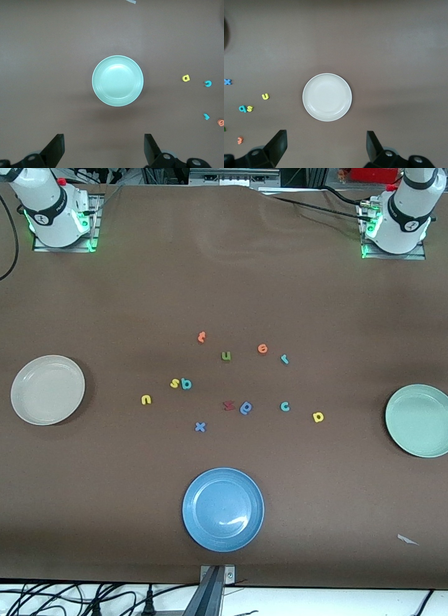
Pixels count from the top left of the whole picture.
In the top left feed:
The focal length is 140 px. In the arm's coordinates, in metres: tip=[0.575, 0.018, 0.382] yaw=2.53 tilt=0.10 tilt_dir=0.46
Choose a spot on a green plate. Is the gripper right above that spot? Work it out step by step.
Green plate: pixel (118, 80)
Where the gripper would land: (115, 84)
Gap right in the picture ≈ 0.013 m
Gap up in the picture ≈ 0.015 m
Picture right, in the arm's axes = (cos(yaw), sin(yaw)) = (cos(2.53), sin(2.53)) = (-0.819, 0.574)
Picture up, in the arm's axes = (-sin(yaw), cos(yaw)) = (-0.574, -0.819)
Move = gap right × picture right + gap up × picture up = 0.013 × (-0.819, 0.574) + 0.015 × (-0.574, -0.819) = (-0.019, -0.005) m
Target = tip + move = (0.575, 0.018) + (-0.019, -0.005) = (0.556, 0.013) m
Distance to move = √((-0.019)² + (-0.005)²) = 0.01965 m
Lined up (within 0.02 m)? 0.01965 < 0.02, so yes
